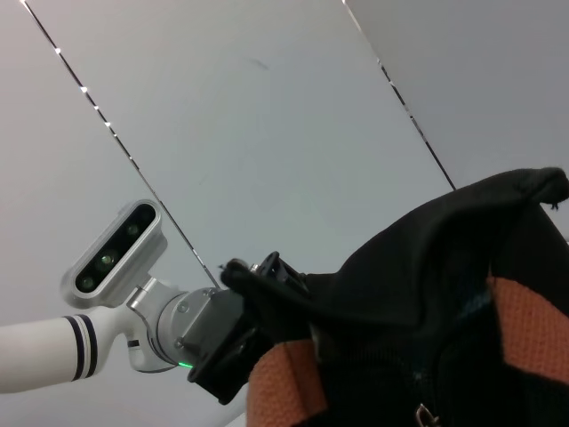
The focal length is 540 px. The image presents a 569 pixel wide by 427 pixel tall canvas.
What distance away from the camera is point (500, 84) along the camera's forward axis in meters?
0.701

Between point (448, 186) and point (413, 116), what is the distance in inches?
5.21

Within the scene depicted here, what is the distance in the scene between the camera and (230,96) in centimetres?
82.2

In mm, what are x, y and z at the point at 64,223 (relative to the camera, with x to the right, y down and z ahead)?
(-326, 13, 783)

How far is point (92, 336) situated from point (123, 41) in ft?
1.624

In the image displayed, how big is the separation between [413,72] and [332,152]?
17.3 centimetres

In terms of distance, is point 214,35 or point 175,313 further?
point 214,35

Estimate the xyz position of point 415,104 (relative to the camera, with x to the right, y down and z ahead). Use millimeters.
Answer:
(203, -178, 874)

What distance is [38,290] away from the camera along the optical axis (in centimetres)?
78.1

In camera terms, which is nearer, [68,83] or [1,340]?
[1,340]

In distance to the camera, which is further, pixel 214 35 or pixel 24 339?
pixel 214 35

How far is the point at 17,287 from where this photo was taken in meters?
0.775

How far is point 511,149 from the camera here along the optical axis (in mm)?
745

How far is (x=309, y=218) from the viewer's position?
0.866m

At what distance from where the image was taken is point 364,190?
884mm

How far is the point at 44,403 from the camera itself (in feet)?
2.624

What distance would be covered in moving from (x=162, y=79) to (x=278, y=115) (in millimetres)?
181

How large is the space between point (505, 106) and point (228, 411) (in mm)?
611

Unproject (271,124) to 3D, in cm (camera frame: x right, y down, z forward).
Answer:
(-2.9, -14.0, 83.9)

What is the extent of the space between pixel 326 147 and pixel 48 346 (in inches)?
21.55

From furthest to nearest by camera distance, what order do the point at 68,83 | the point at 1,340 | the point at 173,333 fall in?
the point at 68,83, the point at 1,340, the point at 173,333

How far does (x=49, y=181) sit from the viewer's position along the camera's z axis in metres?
0.775

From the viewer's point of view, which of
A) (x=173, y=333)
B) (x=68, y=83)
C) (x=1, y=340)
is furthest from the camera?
(x=68, y=83)
